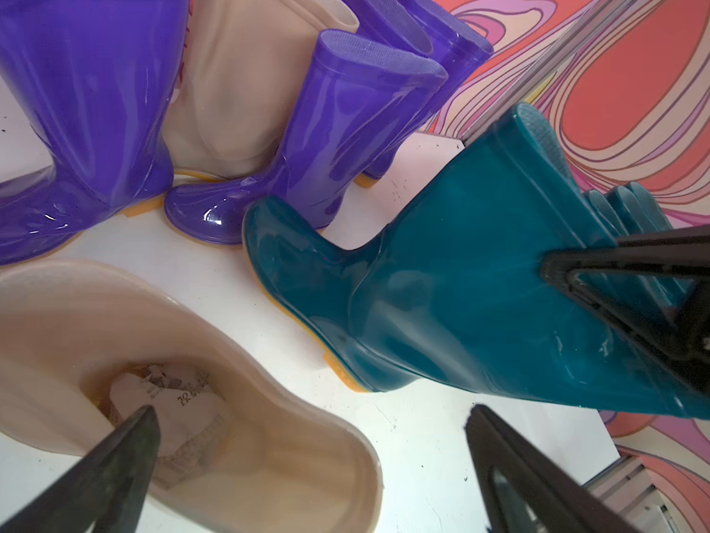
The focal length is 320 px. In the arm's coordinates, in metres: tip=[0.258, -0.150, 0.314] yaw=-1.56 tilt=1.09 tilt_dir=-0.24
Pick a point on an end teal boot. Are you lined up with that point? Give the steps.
End teal boot: at (437, 304)
Going straight down, the gripper lands at: (216, 444)
Offset right in the picture ≈ 0.129 m
Offset up in the picture ≈ 0.082 m
Picture right, in the arm's axes = (cos(yaw), sin(yaw)) = (cos(-1.56), sin(-1.56)) = (0.011, -1.000)
Picture up, in the arm's axes = (-sin(yaw), cos(yaw)) = (1.000, 0.011)
Move = offset right × picture right + offset up × picture up = 0.129 × (0.011, -1.000) + 0.082 × (1.000, 0.011) = (0.083, -0.128) m
Target = tip + move = (0.258, -0.150) + (0.083, -0.128) = (0.341, -0.278) m
Distance to move = √(0.083² + (-0.128)²) = 0.153 m
Lined up (within 0.02 m)? 0.153 ≥ 0.02, so no
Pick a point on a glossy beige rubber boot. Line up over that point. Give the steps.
Glossy beige rubber boot: at (264, 11)
Going straight down, the gripper lands at: (216, 444)
Offset right in the picture ≈ -0.024 m, ignoring height (the point only appears right of the landing spot because of the viewpoint)
Offset up in the picture ≈ 0.332 m
Picture right, in the arm's axes = (cos(yaw), sin(yaw)) = (cos(-1.56), sin(-1.56)) = (0.011, -1.000)
Picture up, in the arm's axes = (-sin(yaw), cos(yaw)) = (1.000, 0.011)
Move = offset right × picture right + offset up × picture up = -0.024 × (0.011, -1.000) + 0.332 × (1.000, 0.011) = (0.332, 0.028) m
Target = tip + move = (0.258, -0.150) + (0.332, 0.028) = (0.590, -0.122) m
Distance to move = √(0.332² + 0.028²) = 0.333 m
Lined up before the move (within 0.02 m)? 0.333 ≥ 0.02, so no
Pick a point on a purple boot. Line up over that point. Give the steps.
Purple boot: at (371, 84)
Going straight down, the gripper lands at: (216, 444)
Offset right in the picture ≈ 0.078 m
Offset up in the picture ≈ 0.264 m
Picture right, in the arm's axes = (cos(yaw), sin(yaw)) = (cos(-1.56), sin(-1.56)) = (0.011, -1.000)
Picture up, in the arm's axes = (-sin(yaw), cos(yaw)) = (1.000, 0.011)
Move = offset right × picture right + offset up × picture up = 0.078 × (0.011, -1.000) + 0.264 × (1.000, 0.011) = (0.265, -0.075) m
Target = tip + move = (0.258, -0.150) + (0.265, -0.075) = (0.523, -0.225) m
Distance to move = √(0.265² + (-0.075)²) = 0.275 m
Lined up before the move (within 0.02 m)? 0.275 ≥ 0.02, so no
